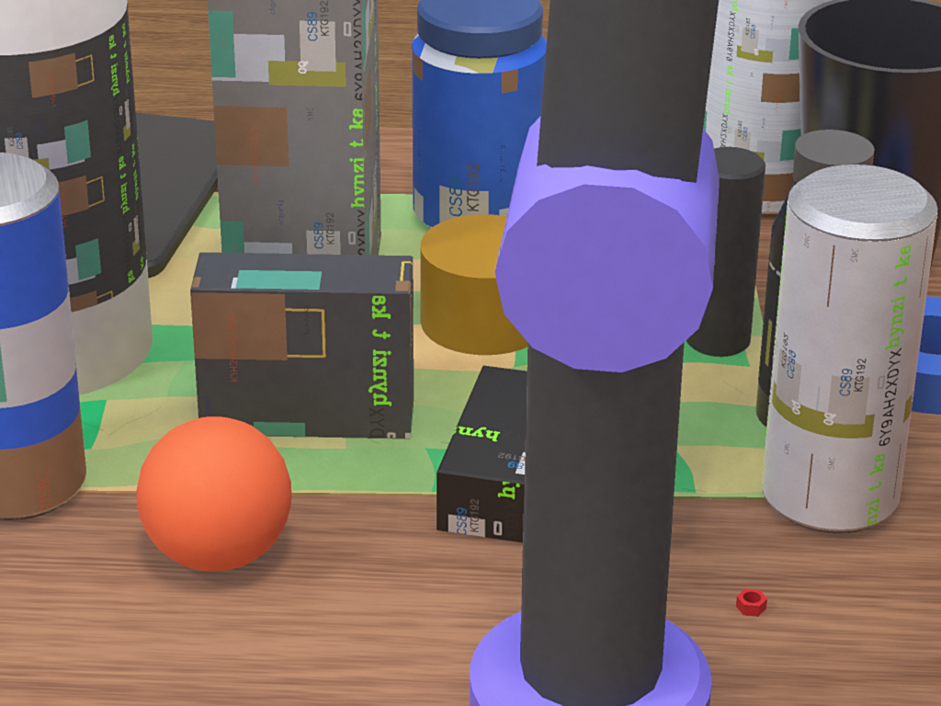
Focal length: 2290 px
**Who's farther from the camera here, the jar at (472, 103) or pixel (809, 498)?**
The jar at (472, 103)

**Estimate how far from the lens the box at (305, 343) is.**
89.9 cm

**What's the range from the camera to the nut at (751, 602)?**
83.6 cm

